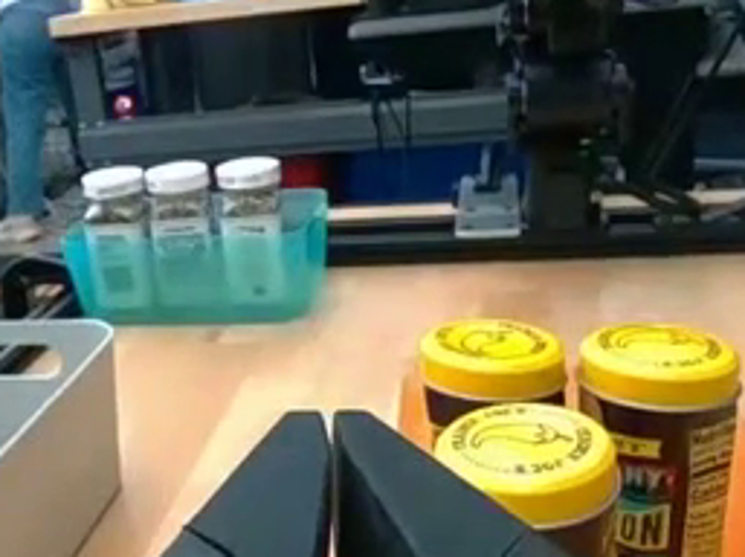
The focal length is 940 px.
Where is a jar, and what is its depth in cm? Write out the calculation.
Position in the image: (529, 451)
Opposite edges: (474, 413), (612, 509)
Size in pixels = √((612 − 474)² + (509 − 413)²) = 168 px
True size ≈ 4.6 cm
Distance = focal length × true size ÷ size in pixels = 940 × 4.6 ÷ 168 = 25.7 cm
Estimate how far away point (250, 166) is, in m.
0.66
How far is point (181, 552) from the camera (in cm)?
7.1
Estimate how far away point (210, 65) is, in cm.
265.7
